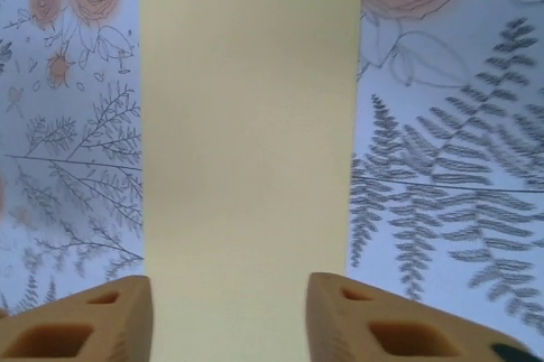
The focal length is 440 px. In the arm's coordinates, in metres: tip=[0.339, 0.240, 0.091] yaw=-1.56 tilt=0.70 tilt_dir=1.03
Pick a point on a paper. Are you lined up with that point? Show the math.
Paper: at (250, 24)
Where the gripper would land if lowered vertically: (357, 211)
Offset right in the image ≈ -0.043 m
Offset up in the image ≈ 0.068 m
Image right, in the arm's axes = (cos(yaw), sin(yaw)) = (cos(-1.56), sin(-1.56)) = (0.011, -1.000)
Image up, in the arm's axes = (-sin(yaw), cos(yaw)) = (1.000, 0.011)
Move = offset right · image right + offset up · image up = -0.043 · (0.011, -1.000) + 0.068 · (1.000, 0.011) = (0.068, 0.044) m
Target = tip + move = (0.339, 0.240) + (0.068, 0.044) = (0.407, 0.284) m
Length of the move = √(0.068² + 0.044²) = 0.081 m
Lined up (within 0.02 m)? 0.081 ≥ 0.02, so no
